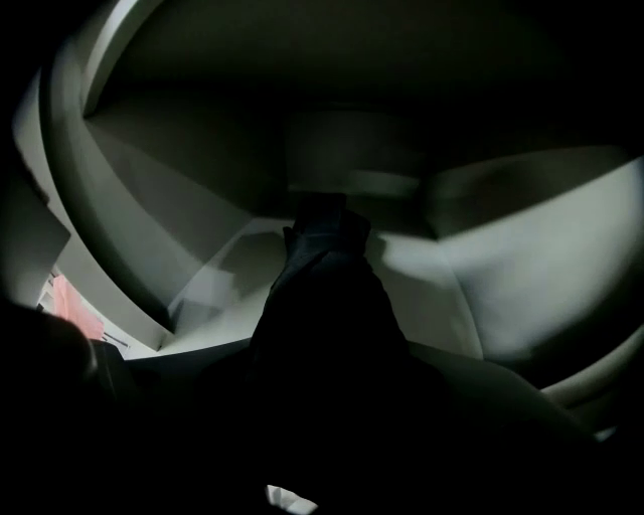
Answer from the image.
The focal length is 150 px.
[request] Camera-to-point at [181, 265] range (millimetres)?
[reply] Approx. 139mm.
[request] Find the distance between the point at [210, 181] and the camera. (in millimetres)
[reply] Approx. 156mm.
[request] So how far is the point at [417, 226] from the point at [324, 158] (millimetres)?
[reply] Approx. 239mm.
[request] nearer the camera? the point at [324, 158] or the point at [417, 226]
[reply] The point at [417, 226].
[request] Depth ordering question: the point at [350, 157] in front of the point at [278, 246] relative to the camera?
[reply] No.
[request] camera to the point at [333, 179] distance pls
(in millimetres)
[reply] Approx. 330mm.
